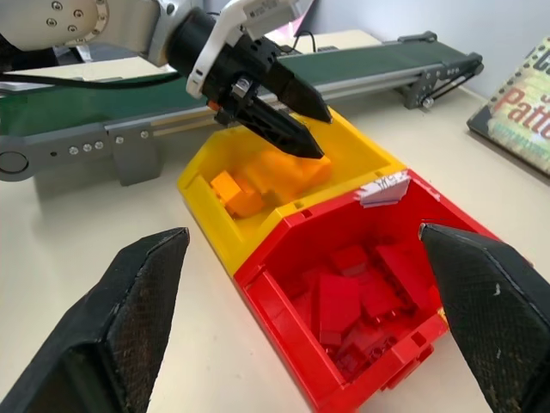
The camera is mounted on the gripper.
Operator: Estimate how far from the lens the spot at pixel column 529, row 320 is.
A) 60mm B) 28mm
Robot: A) 60mm
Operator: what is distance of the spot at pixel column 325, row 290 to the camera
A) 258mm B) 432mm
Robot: A) 258mm
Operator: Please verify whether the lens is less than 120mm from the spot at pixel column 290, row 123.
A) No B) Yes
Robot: A) No
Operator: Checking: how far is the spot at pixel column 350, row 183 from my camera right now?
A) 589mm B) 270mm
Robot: B) 270mm
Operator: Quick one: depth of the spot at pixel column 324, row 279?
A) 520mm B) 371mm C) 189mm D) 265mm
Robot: D) 265mm
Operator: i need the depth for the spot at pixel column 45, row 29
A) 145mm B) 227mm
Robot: B) 227mm
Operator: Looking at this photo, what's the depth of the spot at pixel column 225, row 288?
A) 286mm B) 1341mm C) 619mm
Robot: A) 286mm
